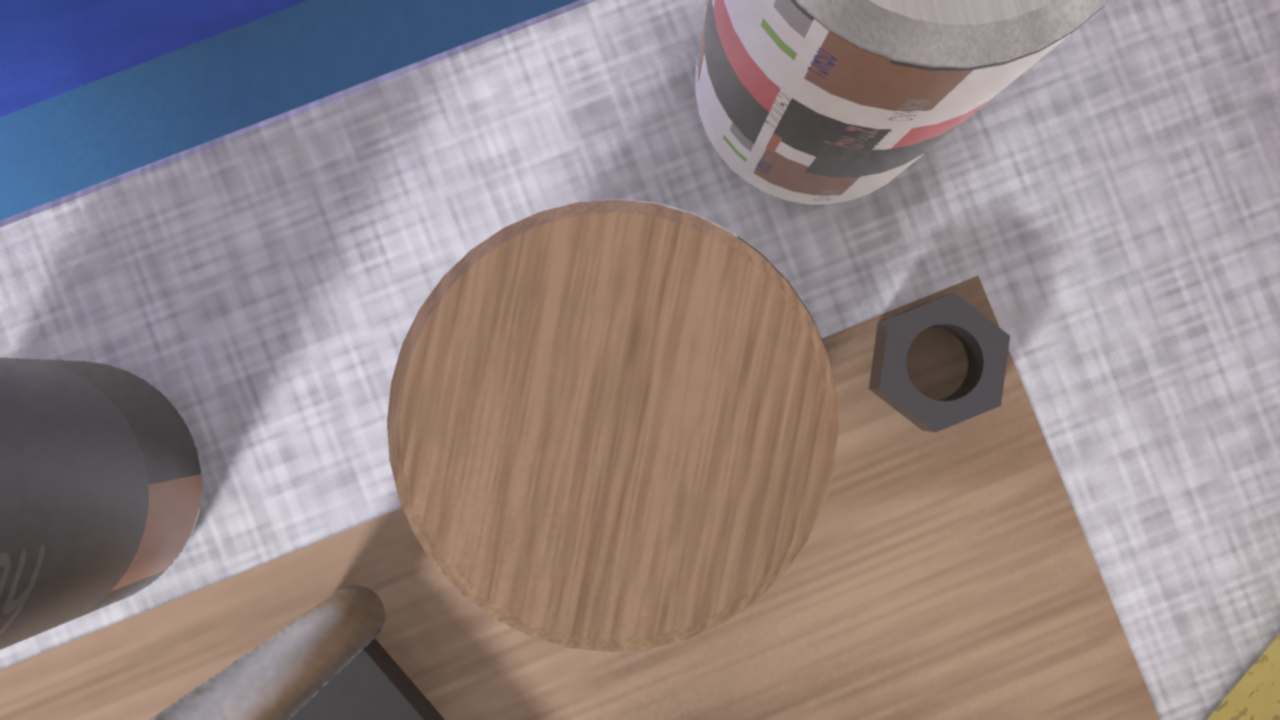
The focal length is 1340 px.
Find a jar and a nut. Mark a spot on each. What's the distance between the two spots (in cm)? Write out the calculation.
Jar: at (613, 425), depth ≈ 17.5 cm
Nut: at (978, 350), depth ≈ 28.2 cm
Difference across the image ≈ 7.6 cm
Depth difference = 28.2 - 17.5 = 10.7 cm
Straight-line distance = sqrt(difference across the image^2 + depth difference^2) = sqrt(7.6^2 + 10.7^2) = 13.1 cm
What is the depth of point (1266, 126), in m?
0.29
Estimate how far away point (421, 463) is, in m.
0.17
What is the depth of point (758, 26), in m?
0.19
